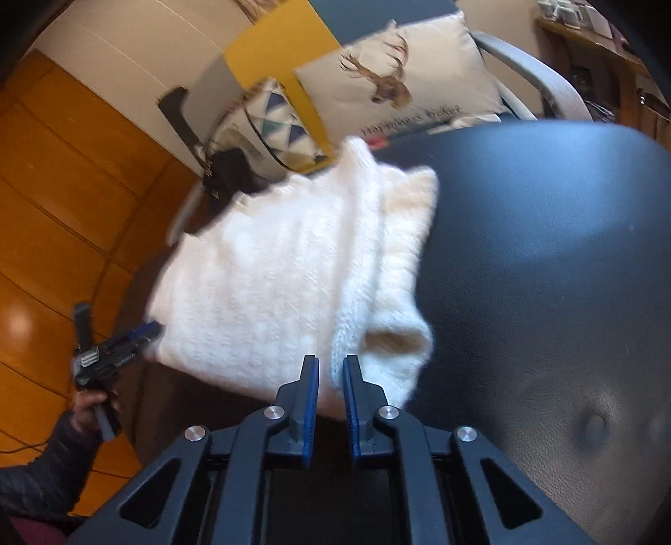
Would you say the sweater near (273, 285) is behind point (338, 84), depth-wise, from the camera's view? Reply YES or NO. NO
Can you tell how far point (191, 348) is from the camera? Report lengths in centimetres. Estimated at 24.6 cm.
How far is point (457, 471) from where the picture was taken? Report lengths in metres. It's 0.055 m away.
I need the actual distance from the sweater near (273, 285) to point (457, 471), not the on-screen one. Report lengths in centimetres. It comes to 18.9 cm.
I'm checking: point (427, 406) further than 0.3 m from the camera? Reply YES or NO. NO
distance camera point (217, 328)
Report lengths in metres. The depth is 0.234 m.
